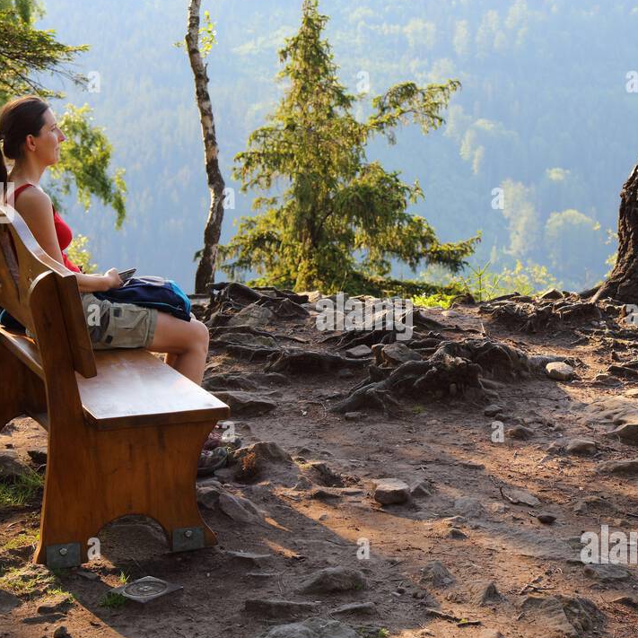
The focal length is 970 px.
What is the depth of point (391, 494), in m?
4.668
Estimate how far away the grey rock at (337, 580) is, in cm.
367.0
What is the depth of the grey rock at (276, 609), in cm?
346.9
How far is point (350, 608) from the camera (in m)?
3.490
